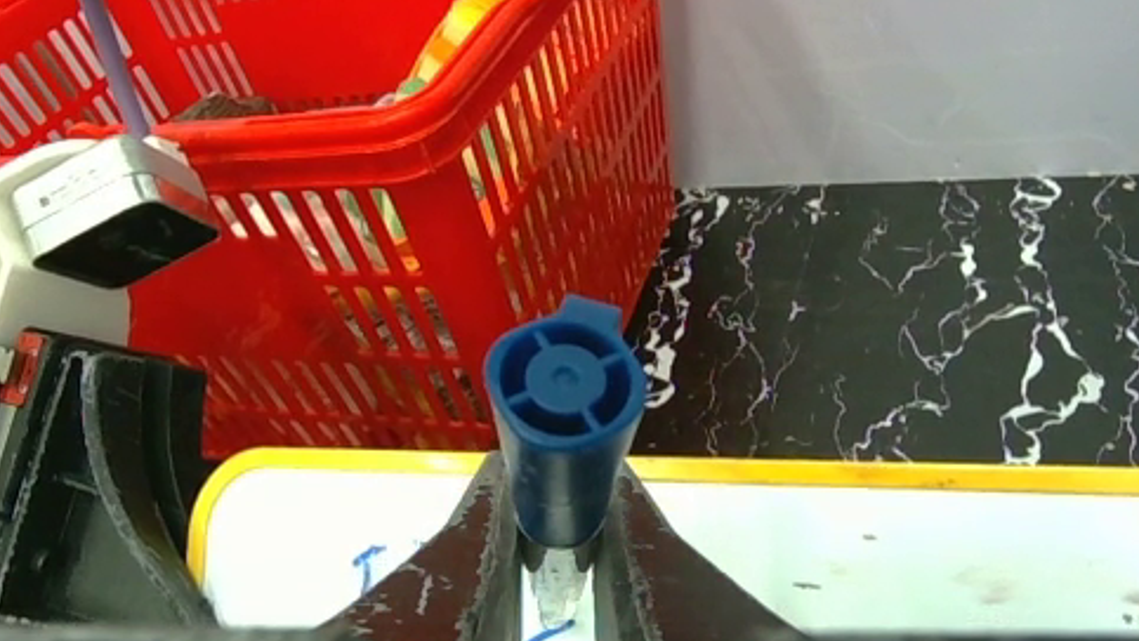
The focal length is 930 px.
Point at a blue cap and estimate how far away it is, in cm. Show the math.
Pixel: (562, 373)
Endpoints: (500, 437), (645, 403)
Span in the image = √((645 - 500)² + (437 - 403)²) = 149 px
Real span ≈ 1.3 cm
Depth = focal length · real span / span in the image = 930 · 1.3 / 149 = 8.1 cm
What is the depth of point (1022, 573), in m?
0.181
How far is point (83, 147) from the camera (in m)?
0.254
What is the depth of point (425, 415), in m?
0.446
